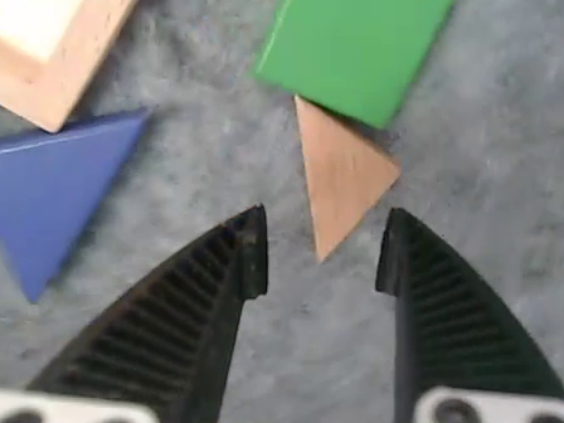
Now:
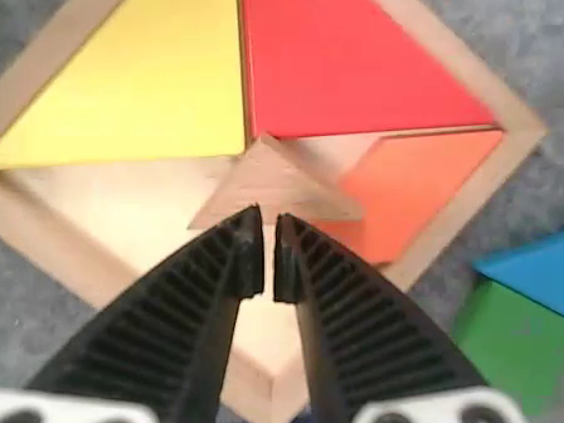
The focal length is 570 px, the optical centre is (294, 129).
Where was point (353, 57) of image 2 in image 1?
out of view
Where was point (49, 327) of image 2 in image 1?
out of view
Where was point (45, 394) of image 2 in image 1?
on the gripper
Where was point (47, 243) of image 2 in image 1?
out of view
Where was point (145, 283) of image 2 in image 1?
on the gripper
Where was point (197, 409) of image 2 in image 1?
on the gripper
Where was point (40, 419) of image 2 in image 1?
on the gripper
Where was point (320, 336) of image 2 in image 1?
on the gripper
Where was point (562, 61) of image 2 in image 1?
out of view
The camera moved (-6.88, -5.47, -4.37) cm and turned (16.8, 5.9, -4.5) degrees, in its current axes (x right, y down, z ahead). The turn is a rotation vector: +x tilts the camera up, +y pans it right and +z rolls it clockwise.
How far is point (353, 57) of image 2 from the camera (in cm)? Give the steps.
Same point in image 1: out of view, so can't triangulate
Depth ≈ 15.4 cm
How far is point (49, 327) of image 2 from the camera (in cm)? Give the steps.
Same point in image 1: out of view, so can't triangulate
Depth ≈ 16.5 cm
